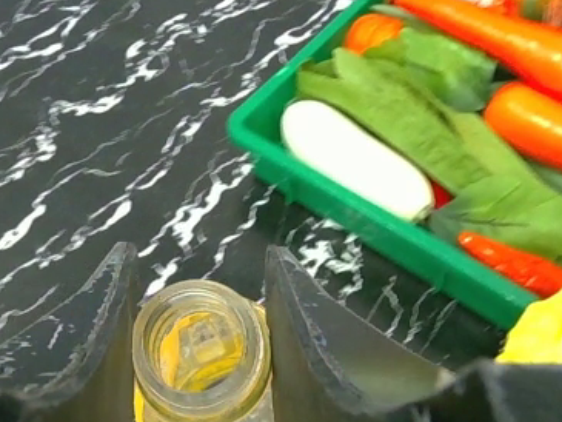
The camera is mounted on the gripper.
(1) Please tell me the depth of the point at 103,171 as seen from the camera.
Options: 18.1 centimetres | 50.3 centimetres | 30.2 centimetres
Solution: 50.3 centimetres
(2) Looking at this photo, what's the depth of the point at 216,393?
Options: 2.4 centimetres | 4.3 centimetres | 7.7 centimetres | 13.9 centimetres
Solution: 13.9 centimetres
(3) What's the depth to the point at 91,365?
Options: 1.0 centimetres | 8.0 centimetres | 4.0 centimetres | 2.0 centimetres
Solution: 8.0 centimetres
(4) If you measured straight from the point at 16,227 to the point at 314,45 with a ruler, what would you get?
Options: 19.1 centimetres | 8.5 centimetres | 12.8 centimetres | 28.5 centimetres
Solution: 28.5 centimetres
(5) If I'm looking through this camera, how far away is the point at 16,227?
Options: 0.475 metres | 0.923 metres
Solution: 0.475 metres
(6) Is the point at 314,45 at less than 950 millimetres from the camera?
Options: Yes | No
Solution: Yes
